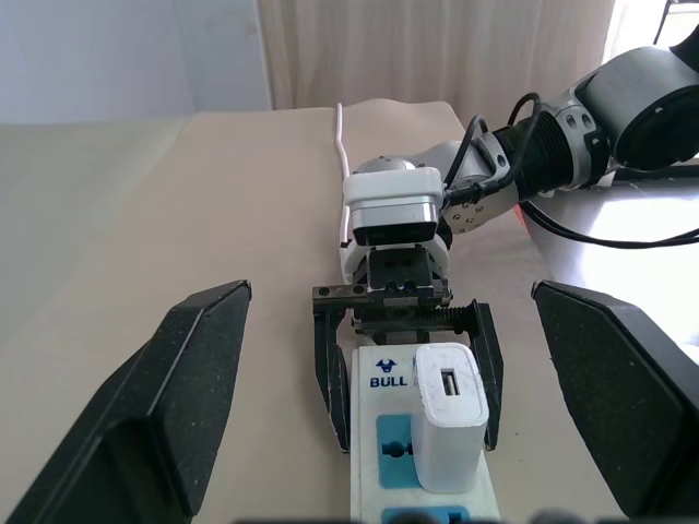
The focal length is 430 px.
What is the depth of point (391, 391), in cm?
21.8
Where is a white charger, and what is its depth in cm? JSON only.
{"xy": [448, 429], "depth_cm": 15.6}
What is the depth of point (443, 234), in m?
0.287
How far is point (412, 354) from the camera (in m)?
0.236
